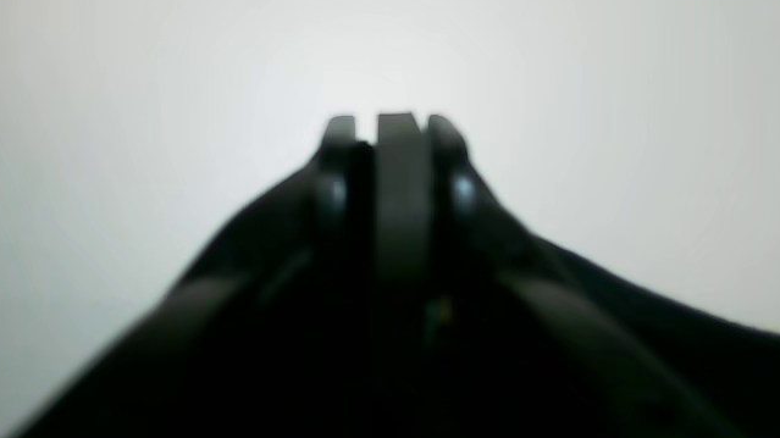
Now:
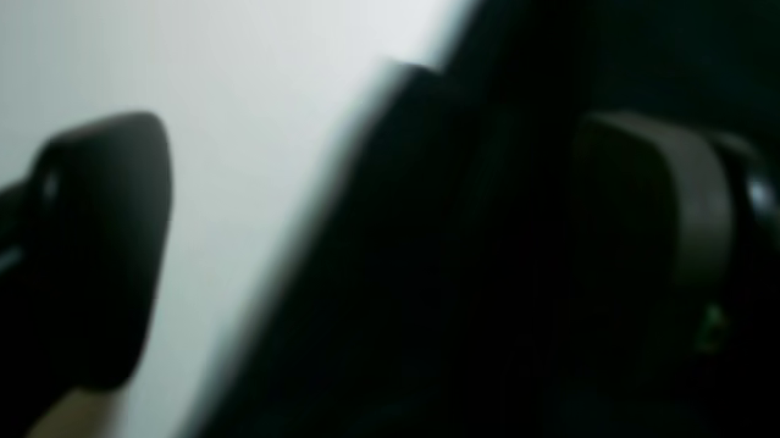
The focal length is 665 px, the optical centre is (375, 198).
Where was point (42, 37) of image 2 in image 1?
out of view
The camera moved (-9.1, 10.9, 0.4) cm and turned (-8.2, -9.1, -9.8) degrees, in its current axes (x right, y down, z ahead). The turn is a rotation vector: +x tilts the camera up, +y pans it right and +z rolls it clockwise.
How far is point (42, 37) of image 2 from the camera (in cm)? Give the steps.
In image 1: out of view, so can't triangulate
Estimated depth ≈ 16.6 cm
